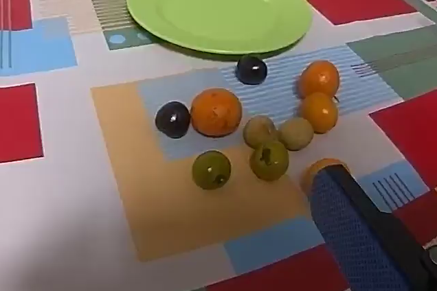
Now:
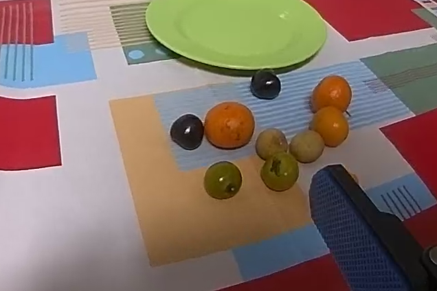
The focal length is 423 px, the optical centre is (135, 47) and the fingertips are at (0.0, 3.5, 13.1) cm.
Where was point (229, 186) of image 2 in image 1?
[218, 176]
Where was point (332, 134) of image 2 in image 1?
[322, 120]
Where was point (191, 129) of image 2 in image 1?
[177, 117]
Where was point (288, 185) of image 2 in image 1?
[278, 174]
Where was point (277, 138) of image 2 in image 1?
[266, 126]
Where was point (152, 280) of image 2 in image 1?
[142, 275]
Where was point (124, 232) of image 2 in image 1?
[111, 226]
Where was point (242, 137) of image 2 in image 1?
[229, 125]
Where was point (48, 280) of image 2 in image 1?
[35, 278]
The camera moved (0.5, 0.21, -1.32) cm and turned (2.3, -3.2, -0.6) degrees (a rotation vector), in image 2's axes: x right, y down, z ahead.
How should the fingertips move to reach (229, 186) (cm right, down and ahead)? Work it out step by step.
Match in image 1: (218, 176)
Lens distortion: too large to triangulate
Depth ≈ 29.2 cm
Right of the camera ≈ 6.9 cm
Down from the camera ≈ 10.2 cm
Offset = (right, down, depth) - fingertips = (6.9, 10.2, 29.2) - (0.0, 3.5, 13.1) = (6.9, 6.7, 16.1) cm
Between the fingers? no
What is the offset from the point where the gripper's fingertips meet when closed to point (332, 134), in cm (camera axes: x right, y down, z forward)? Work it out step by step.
Match in image 1: (322, 120)
Lens distortion: too large to triangulate
Depth ≈ 32.8 cm
Right of the camera ≈ 16.8 cm
Down from the camera ≈ 7.4 cm
Offset = (right, down, depth) - fingertips = (16.8, 7.4, 32.8) - (0.0, 3.5, 13.1) = (16.8, 3.9, 19.7) cm
Between the fingers? no
